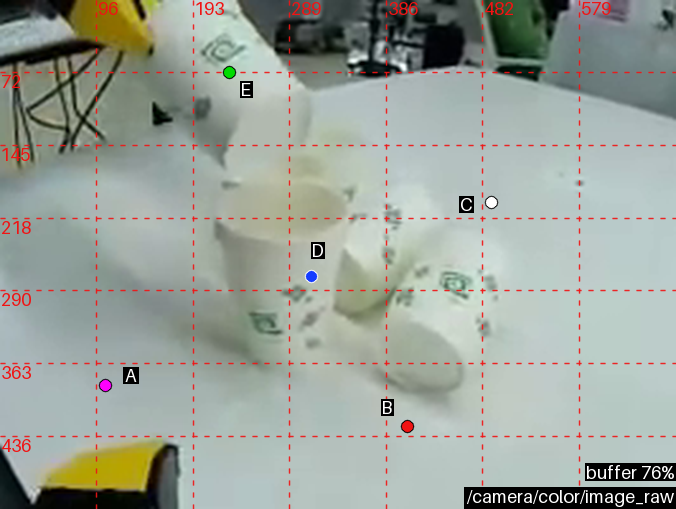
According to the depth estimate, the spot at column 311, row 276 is 274 mm from the camera.
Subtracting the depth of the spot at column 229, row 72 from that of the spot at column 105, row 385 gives 50 mm.
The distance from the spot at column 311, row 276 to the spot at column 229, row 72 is 108 mm.
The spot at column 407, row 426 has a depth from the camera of 266 mm.
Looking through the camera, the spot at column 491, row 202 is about 525 mm away.
